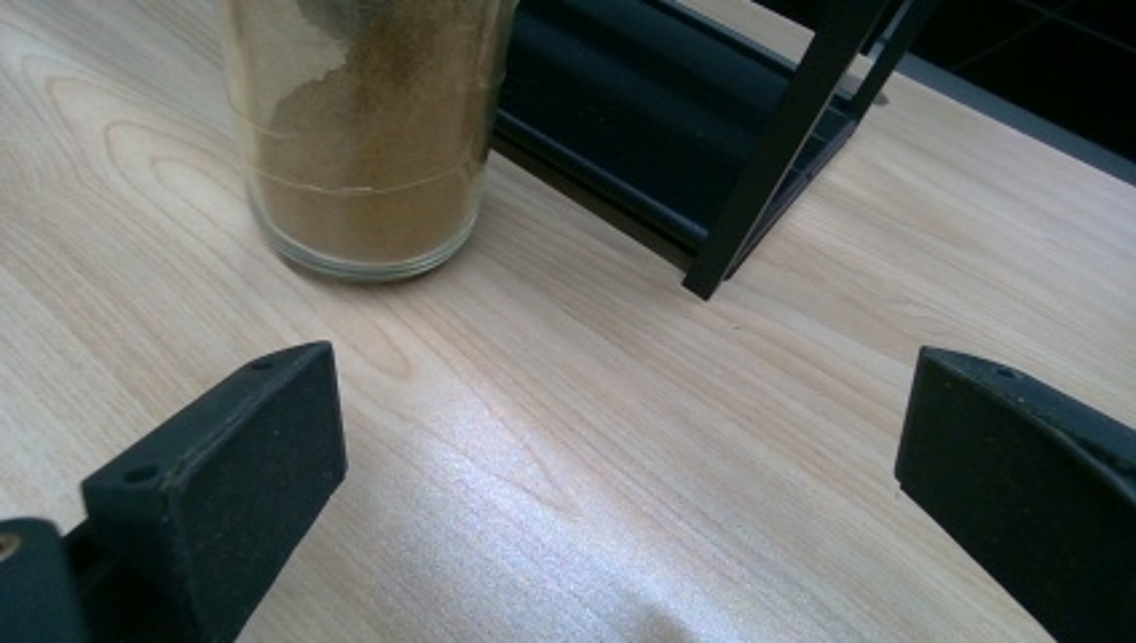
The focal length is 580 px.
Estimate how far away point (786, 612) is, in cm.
8.8
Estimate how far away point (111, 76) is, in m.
0.13
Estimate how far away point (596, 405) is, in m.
0.10
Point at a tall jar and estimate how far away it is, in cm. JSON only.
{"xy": [365, 76], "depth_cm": 7.6}
